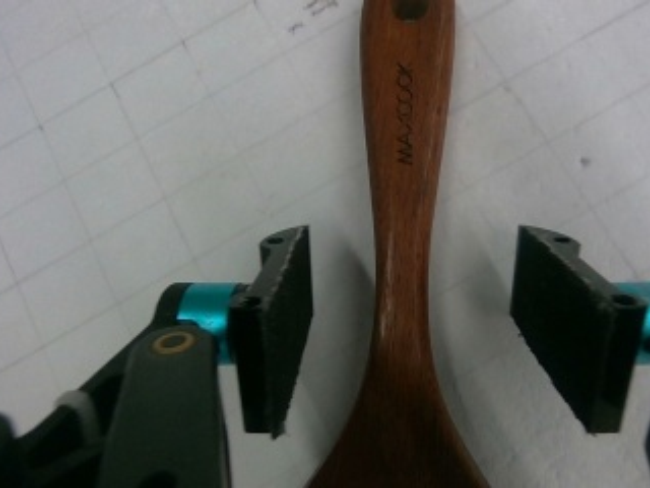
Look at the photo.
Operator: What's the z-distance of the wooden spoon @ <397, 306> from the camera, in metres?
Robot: 0.085 metres
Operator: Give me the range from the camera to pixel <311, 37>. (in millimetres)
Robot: 123 millimetres
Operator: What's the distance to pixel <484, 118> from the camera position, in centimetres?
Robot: 11.1 centimetres
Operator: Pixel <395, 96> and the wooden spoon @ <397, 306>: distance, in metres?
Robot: 0.044 metres
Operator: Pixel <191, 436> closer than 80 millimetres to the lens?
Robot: Yep
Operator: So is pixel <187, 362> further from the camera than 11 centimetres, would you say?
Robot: Nope
